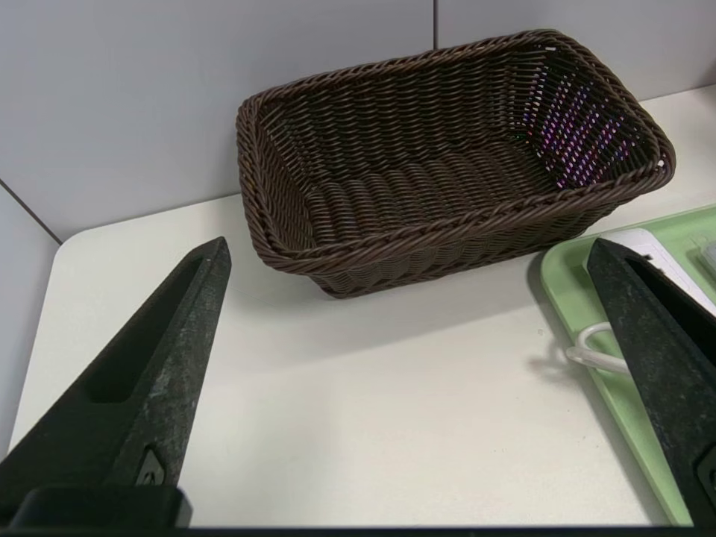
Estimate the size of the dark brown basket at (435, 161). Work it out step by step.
True span: about 29.7 cm
Edge pixels: (245, 205), (650, 117)
Apparent span = sqrt((650 - 245)^2 + (205 - 117)^2) = 414 px
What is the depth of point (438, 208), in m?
0.44
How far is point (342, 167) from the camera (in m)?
0.47
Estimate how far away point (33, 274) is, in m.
0.44
